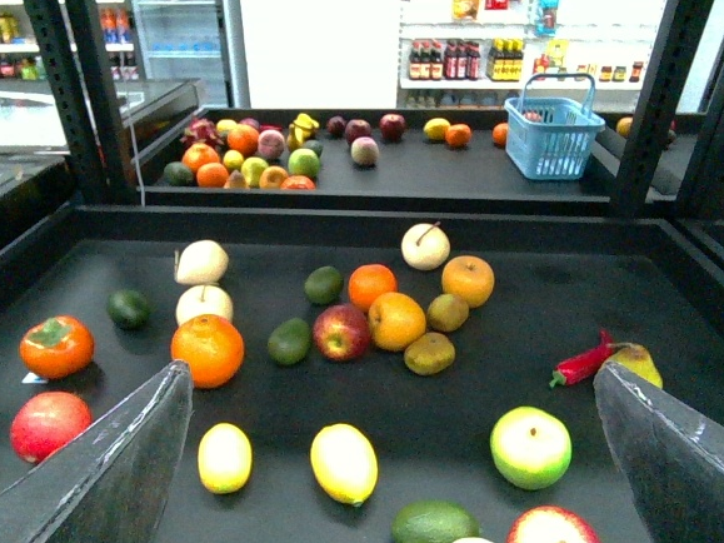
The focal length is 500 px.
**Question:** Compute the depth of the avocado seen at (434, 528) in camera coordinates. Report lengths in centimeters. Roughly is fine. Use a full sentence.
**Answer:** In camera coordinates, the avocado seen at (434, 528) has a depth of 46 cm.

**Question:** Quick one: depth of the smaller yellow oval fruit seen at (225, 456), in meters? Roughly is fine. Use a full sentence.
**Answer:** The distance from the camera to the smaller yellow oval fruit seen at (225, 456) is 0.53 m.

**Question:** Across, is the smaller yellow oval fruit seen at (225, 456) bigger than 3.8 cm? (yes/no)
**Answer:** Yes

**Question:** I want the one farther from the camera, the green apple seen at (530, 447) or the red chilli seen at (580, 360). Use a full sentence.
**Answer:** Of the green apple seen at (530, 447) and the red chilli seen at (580, 360), the one sitting further away is the red chilli.

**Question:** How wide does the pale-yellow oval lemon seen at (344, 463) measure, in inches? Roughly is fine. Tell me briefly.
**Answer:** The pale-yellow oval lemon seen at (344, 463) measures 3 in across.

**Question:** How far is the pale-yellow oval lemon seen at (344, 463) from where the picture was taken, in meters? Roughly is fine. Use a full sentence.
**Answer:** From the viewpoint of this photo, the pale-yellow oval lemon seen at (344, 463) is 0.52 m away.

